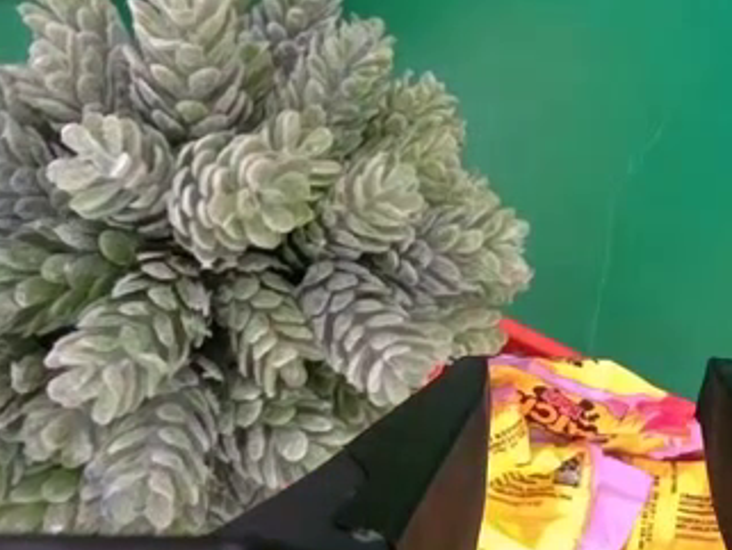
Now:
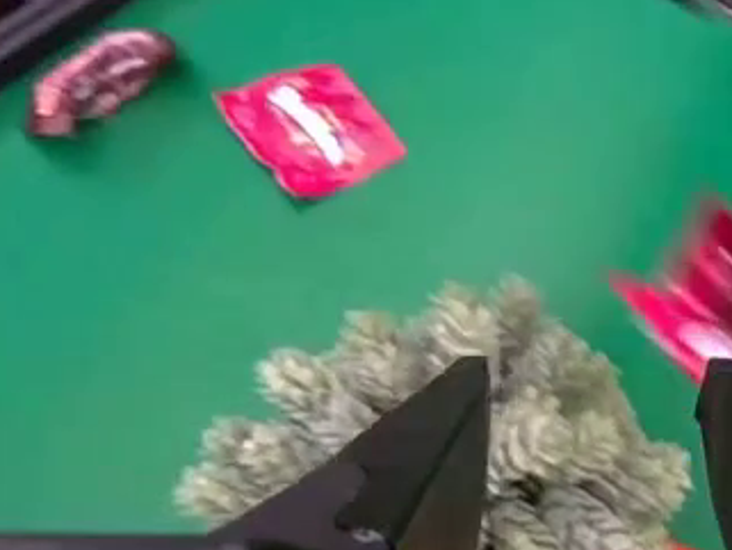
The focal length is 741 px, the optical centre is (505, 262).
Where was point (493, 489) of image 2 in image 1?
[213, 261]
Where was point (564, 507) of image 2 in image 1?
[329, 290]
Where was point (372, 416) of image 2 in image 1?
[25, 140]
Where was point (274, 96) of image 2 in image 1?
out of view
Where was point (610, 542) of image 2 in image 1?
[384, 343]
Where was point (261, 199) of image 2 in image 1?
out of view
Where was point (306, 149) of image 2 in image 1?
out of view
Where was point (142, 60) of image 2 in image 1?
out of view
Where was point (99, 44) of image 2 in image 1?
out of view
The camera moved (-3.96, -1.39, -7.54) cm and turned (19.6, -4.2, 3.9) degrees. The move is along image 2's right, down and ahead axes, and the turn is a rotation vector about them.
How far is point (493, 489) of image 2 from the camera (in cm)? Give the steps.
In image 1: (213, 261)
Lens distortion: small
Corrected for the turn = (213, 261) rotated by (-19.6, 4.2, -3.9) degrees = (267, 541)
Disparity in x = 267 - 493 = -226 px
Pixels from centre = 267 - 505 = -238 px
Depth = (focal length * move right - pixels from centre * move ahead) / disparity = (741 * (-3.96) - (-238) * (-7.54)) / (-226) = (-2934.36 - 1794.52) / (-226) = -4728.88 / (-226) = 20.9 cm
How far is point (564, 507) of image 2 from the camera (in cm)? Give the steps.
In image 1: (329, 290)
Lens distortion: small
Corrected for the turn = (329, 290) rotated by (-19.6, 4.2, -3.9) degrees = (386, 567)
Disparity in x = 386 - 564 = -178 px
Pixels from centre = 386 - 505 = -119 px
Depth = (focal length * move right - pixels from centre * move ahead) / disparity = (741 * (-3.96) - (-119) * (-7.54)) / (-178) = (-2934.36 - 897.26) / (-178) = -3831.62 / (-178) = 21.5 cm
